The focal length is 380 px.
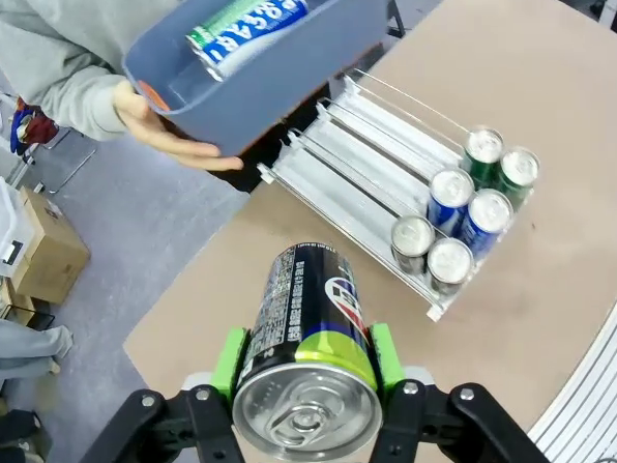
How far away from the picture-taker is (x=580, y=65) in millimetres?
552

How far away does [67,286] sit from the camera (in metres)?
1.822

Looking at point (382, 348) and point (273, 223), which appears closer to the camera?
point (382, 348)

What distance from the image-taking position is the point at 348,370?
10.5 cm

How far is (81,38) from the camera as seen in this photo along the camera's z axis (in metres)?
0.407

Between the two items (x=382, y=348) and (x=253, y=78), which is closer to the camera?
(x=382, y=348)

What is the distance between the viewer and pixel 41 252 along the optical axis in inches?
62.07

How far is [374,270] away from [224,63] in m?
0.357

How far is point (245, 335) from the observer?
5.50 inches

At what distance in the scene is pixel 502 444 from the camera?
76 millimetres

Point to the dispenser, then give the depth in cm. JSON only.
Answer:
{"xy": [360, 148], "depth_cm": 61.6}

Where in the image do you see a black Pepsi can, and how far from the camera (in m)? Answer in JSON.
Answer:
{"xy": [303, 299], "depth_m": 0.139}

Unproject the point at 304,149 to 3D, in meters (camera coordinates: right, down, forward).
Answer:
(-0.006, -0.144, 0.646)

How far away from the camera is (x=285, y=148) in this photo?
0.656 m

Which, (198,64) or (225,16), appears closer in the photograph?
(225,16)

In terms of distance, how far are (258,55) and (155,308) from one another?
1.638ft

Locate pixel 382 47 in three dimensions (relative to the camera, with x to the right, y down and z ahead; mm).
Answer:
(391, -972, 1777)

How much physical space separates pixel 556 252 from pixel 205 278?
0.577 metres

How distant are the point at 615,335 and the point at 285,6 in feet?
2.559
